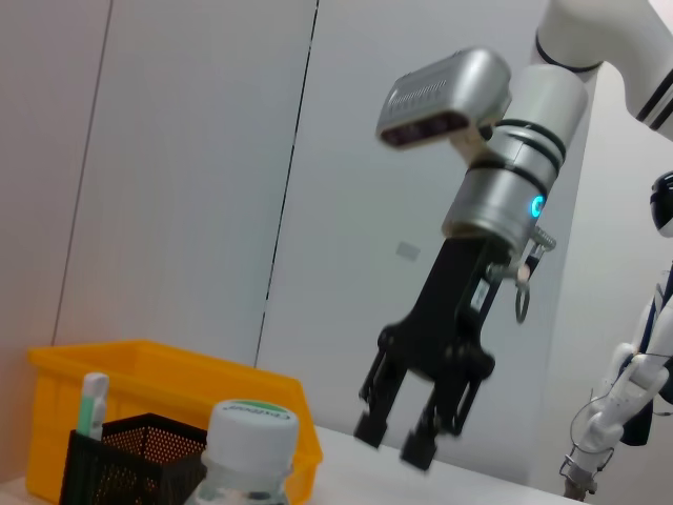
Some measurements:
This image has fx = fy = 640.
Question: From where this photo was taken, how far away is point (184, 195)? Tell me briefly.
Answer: Point (184, 195) appears at a camera distance of 28.5 inches.

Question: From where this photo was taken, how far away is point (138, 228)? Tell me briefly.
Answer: Point (138, 228) appears at a camera distance of 25.9 inches.

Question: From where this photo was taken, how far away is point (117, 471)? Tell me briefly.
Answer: Point (117, 471) appears at a camera distance of 14.4 inches.

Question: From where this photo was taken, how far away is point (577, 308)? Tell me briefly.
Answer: Point (577, 308) appears at a camera distance of 94.9 inches.

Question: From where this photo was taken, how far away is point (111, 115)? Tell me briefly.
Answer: Point (111, 115) appears at a camera distance of 23.8 inches.

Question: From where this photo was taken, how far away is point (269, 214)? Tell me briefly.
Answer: Point (269, 214) appears at a camera distance of 36.2 inches.

